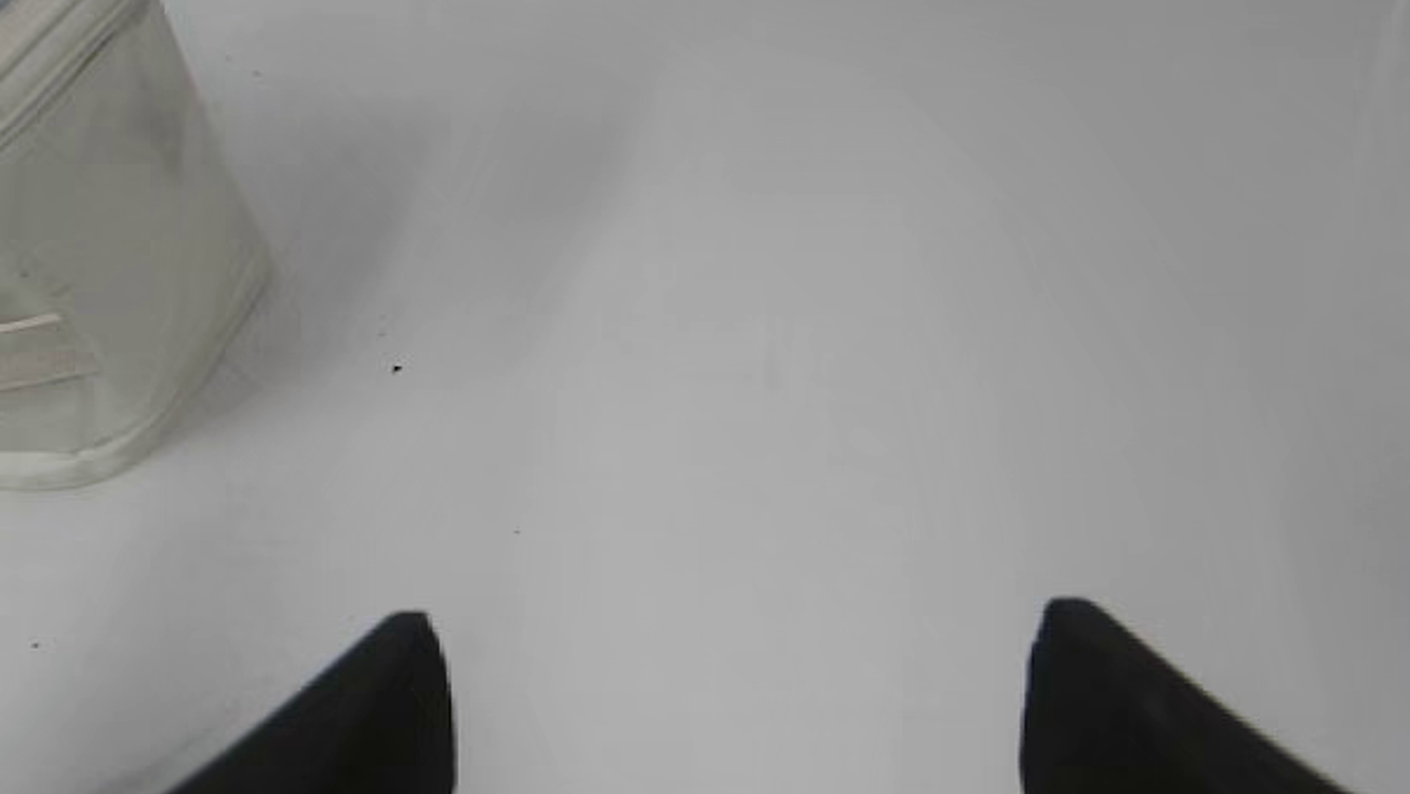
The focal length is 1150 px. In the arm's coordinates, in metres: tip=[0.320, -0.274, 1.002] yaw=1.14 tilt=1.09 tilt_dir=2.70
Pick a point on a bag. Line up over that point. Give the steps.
Bag: pixel (92, 243)
Going straight down, the gripper lands: below the picture
Gap right in the picture ≈ -0.186 m
Gap up in the picture ≈ 0.211 m
Picture right, in the arm's axes = (cos(yaw), sin(yaw)) = (cos(1.14), sin(1.14)) = (0.418, 0.909)
Picture up, in the arm's axes = (-sin(yaw), cos(yaw)) = (-0.909, 0.418)
Move = gap right × picture right + gap up × picture up = -0.186 × (0.418, 0.909) + 0.211 × (-0.909, 0.418) = (-0.270, -0.081) m
New position = tip + move = (0.320, -0.274) + (-0.270, -0.081) = (0.050, -0.355) m
Distance to move = √((-0.270)² + (-0.081)²) = 0.282 m
Already lined up (within 0.02 m)? 0.282 ≥ 0.02, so no
